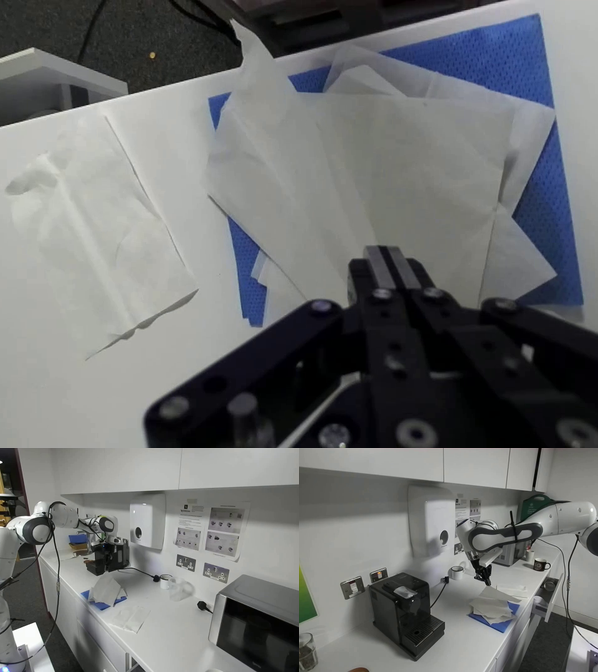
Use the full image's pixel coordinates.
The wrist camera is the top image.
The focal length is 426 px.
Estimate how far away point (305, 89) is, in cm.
33.0
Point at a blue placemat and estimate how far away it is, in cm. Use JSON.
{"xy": [548, 224], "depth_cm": 28.2}
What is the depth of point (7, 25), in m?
1.635
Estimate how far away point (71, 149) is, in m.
0.413
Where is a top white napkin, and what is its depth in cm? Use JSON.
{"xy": [331, 180], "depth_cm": 31.9}
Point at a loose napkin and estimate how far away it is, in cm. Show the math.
Location: (100, 237)
Opposite edges: (48, 151), (144, 328)
Size in pixels = sqrt((144 - 48)^2 + (328 - 151)^2) = 201 px
True size: about 20.1 cm
Distance from the camera = focal length * true size / size in pixels = 426 * 20.1 / 201 = 42.6 cm
